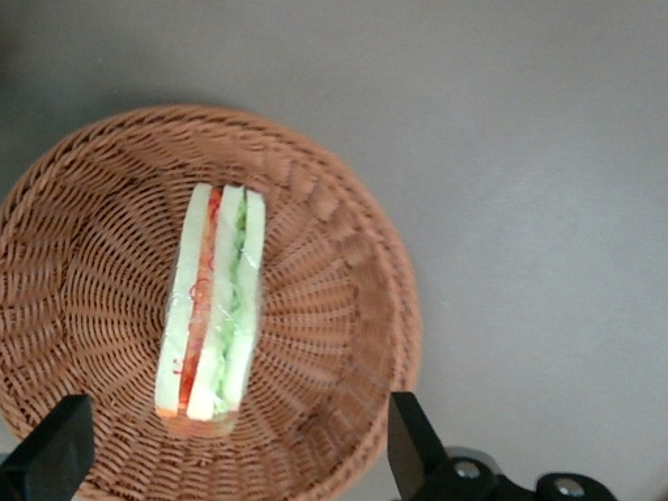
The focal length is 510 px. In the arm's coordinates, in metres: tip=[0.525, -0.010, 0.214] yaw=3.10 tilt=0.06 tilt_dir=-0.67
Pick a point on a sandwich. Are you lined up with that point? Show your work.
Sandwich: pixel (211, 301)
Where the gripper would land: (300, 273)
Offset right in the picture ≈ -0.045 m
Offset up in the picture ≈ 0.000 m
Picture right, in the arm's axes = (cos(yaw), sin(yaw)) = (cos(3.10), sin(3.10)) = (-0.999, 0.042)
Picture up, in the arm's axes = (-sin(yaw), cos(yaw)) = (-0.042, -0.999)
Move = offset right * picture right + offset up * picture up = -0.045 * (-0.999, 0.042) + 0.000 * (-0.042, -0.999) = (0.045, -0.002) m
New position = tip + move = (0.525, -0.010) + (0.045, -0.002) = (0.570, -0.012) m
Distance to move = sqrt(0.045^2 + (-0.002)^2) = 0.045 m
Lined up (within 0.02 m)? 0.045 >= 0.02, so no
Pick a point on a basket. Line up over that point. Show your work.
Basket: pixel (80, 268)
Where the gripper would land: (300, 273)
Offset right in the picture ≈ -0.159 m
Offset up in the picture ≈ 0.002 m
Picture right, in the arm's axes = (cos(yaw), sin(yaw)) = (cos(3.10), sin(3.10)) = (-0.999, 0.042)
Picture up, in the arm's axes = (-sin(yaw), cos(yaw)) = (-0.042, -0.999)
Move = offset right * picture right + offset up * picture up = -0.159 * (-0.999, 0.042) + 0.002 * (-0.042, -0.999) = (0.159, -0.009) m
New position = tip + move = (0.525, -0.010) + (0.159, -0.009) = (0.684, -0.019) m
Distance to move = sqrt(0.159^2 + (-0.009)^2) = 0.159 m
Lined up to begin with (within 0.02 m)? 0.159 >= 0.02, so no
